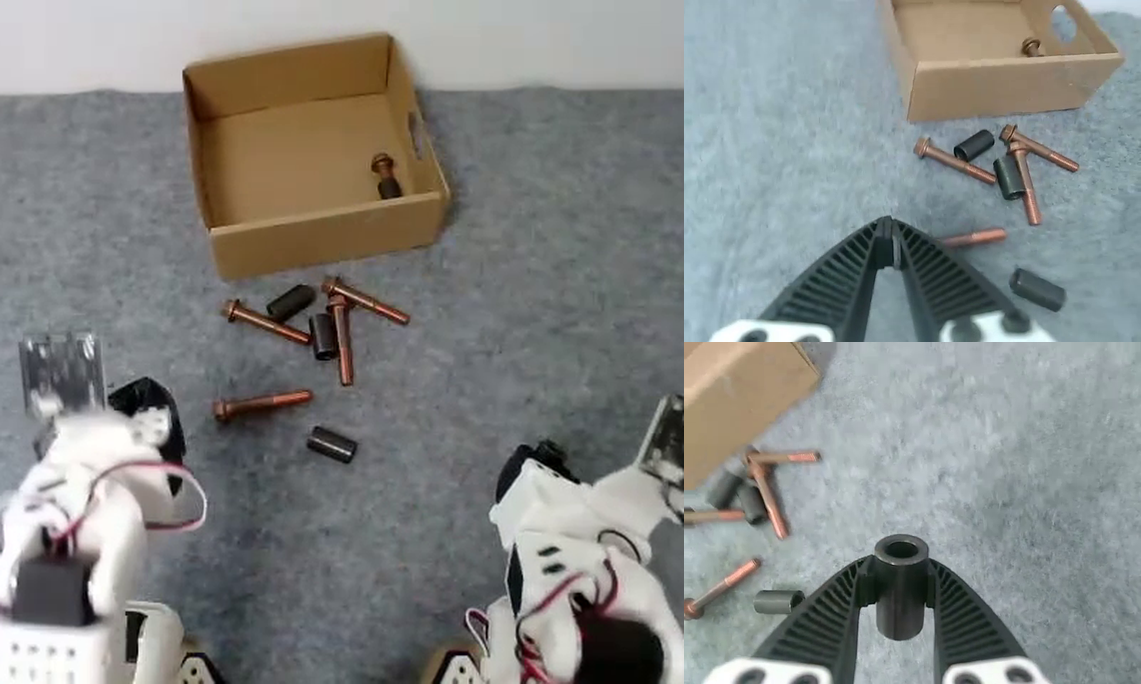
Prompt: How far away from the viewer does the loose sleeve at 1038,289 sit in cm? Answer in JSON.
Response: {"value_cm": 22.4}

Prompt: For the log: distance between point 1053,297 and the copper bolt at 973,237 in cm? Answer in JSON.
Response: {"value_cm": 6.6}

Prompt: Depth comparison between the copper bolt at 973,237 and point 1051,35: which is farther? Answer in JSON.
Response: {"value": "point 1051,35"}

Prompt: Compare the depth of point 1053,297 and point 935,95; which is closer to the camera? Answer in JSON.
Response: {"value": "point 1053,297"}

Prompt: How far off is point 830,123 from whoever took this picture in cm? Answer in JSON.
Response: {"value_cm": 29.0}

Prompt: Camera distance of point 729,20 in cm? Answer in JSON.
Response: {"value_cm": 34.7}

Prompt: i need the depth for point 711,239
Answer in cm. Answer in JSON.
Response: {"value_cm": 22.6}

